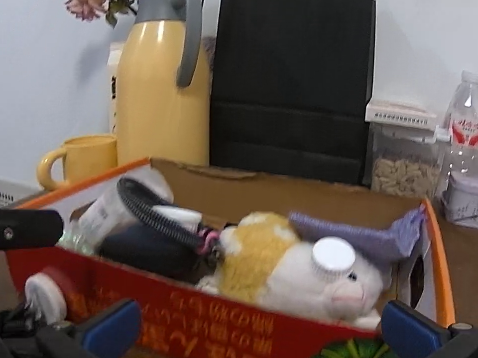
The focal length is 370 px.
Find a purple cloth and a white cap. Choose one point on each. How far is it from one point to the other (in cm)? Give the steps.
Purple cloth: pixel (352, 237), depth ≈ 25.0 cm
White cap: pixel (333, 255), depth ≈ 23.4 cm
Offset across the image ≈ 2.0 cm
Depth offset = 25.0 - 23.4 = 1.6 cm
Total distance = sqrt(offset across the image^2 + depth offset^2) = sqrt(2.0^2 + 1.6^2) = 2.6 cm
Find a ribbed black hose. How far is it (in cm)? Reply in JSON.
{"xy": [158, 220], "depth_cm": 25.0}
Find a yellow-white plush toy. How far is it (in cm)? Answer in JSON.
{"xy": [287, 264], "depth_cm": 24.3}
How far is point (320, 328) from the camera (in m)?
0.167
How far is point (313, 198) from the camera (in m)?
0.384
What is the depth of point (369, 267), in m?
0.248
